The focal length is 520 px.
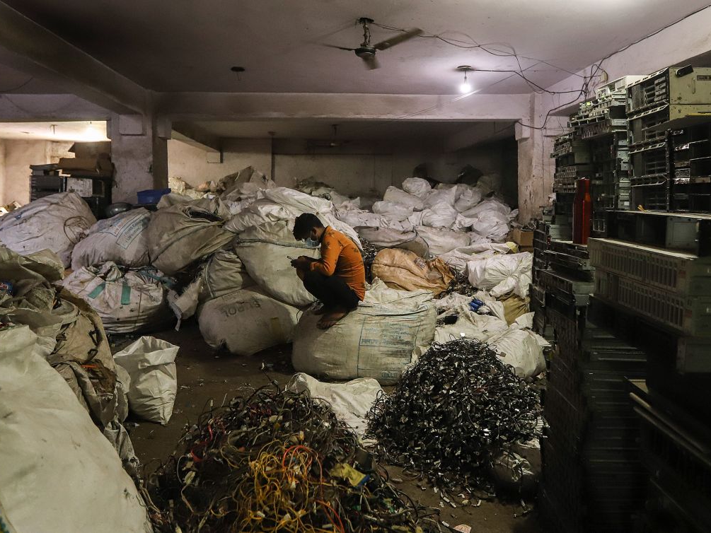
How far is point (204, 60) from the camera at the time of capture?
477 centimetres

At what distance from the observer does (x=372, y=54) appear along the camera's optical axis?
4171 millimetres

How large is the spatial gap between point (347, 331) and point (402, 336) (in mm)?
352

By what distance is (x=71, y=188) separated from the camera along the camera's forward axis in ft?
19.3

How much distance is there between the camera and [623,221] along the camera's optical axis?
1.53m

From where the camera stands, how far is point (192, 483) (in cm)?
174

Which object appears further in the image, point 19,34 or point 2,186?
point 2,186

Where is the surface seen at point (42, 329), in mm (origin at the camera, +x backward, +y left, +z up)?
(-2072, 1245, -249)

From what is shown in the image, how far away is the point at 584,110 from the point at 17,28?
3785 millimetres

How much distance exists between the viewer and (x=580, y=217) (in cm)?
228

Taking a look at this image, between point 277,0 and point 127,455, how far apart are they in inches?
113

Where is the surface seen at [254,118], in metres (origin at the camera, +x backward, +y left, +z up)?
(-6.15, 1.20, 1.76)

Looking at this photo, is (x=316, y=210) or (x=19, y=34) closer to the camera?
(x=19, y=34)

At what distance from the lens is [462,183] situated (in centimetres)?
823

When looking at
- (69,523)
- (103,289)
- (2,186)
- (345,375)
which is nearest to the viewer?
(69,523)

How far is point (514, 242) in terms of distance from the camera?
5835 mm

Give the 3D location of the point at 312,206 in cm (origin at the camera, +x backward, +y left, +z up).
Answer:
(-477, 40, 55)

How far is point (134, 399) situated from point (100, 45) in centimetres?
314

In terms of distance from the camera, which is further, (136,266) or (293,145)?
(293,145)

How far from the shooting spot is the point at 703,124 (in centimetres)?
236

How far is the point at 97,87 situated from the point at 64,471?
179 inches

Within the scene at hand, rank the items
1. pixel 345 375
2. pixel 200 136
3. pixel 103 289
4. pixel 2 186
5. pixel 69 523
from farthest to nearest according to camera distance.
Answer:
pixel 2 186, pixel 200 136, pixel 103 289, pixel 345 375, pixel 69 523

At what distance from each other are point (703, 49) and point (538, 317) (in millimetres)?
2197
